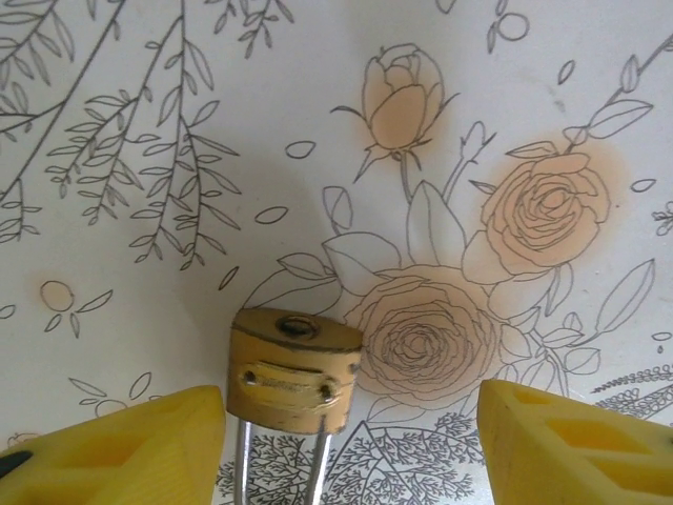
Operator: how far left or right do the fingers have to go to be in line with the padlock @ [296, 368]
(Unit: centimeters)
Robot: Left by 1.1 cm
